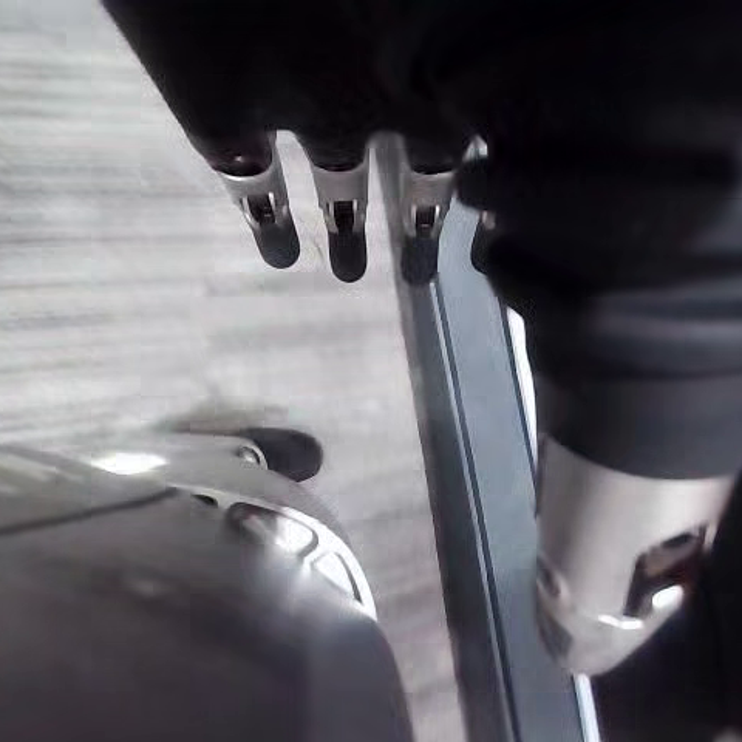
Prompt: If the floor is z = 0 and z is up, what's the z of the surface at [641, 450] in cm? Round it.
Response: 56 cm

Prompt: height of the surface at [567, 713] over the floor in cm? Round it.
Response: 14 cm

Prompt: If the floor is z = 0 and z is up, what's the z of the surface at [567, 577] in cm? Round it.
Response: 54 cm

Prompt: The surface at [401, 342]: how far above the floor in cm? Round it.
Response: 0 cm

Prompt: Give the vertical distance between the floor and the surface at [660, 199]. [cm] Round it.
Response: 58 cm

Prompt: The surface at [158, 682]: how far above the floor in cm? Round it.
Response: 49 cm

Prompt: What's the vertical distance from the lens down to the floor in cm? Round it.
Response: 62 cm

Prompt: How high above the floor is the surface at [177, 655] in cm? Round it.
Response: 48 cm

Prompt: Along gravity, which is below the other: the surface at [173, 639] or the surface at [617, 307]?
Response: the surface at [173, 639]

